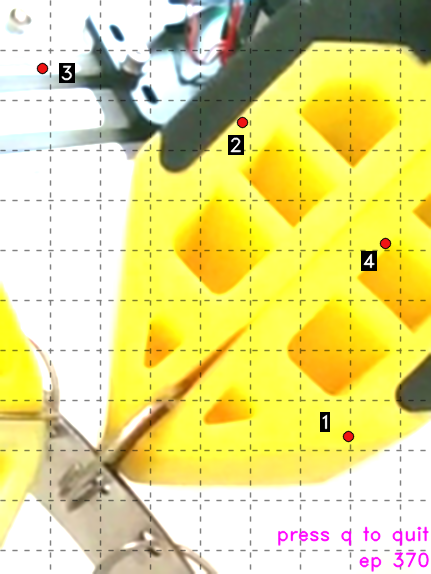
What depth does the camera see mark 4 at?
around 11 cm
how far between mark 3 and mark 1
around 31 cm
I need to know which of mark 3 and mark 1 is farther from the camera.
mark 3
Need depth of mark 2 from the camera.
around 11 cm
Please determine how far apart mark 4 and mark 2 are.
around 2 cm
